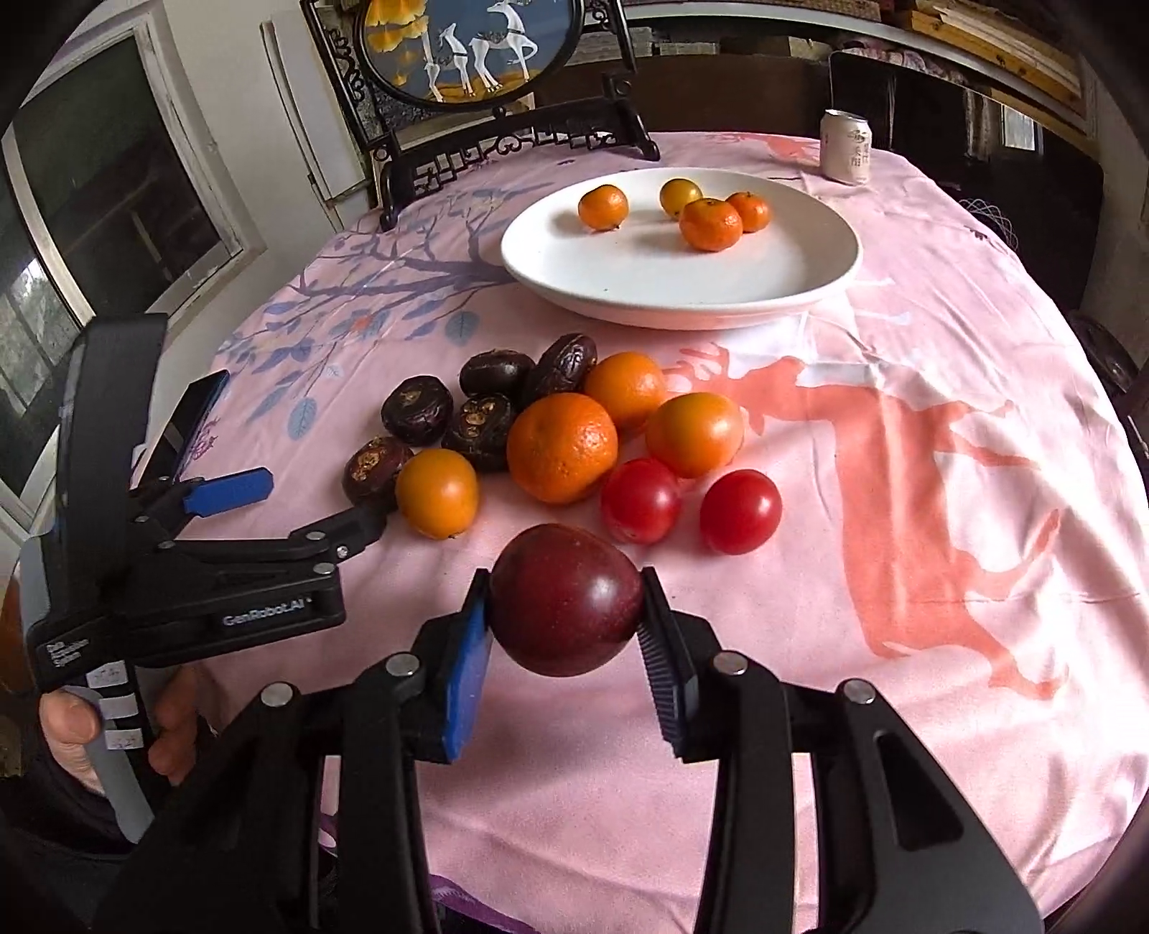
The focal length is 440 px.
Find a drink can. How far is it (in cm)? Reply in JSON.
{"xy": [848, 146], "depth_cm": 32.6}
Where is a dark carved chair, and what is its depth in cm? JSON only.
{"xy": [502, 136], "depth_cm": 49.2}
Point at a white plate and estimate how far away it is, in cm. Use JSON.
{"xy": [646, 281], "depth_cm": 26.9}
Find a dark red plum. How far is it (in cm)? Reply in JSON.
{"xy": [566, 600], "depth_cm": 10.0}
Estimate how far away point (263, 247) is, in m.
1.038
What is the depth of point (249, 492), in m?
0.205
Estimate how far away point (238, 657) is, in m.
0.161
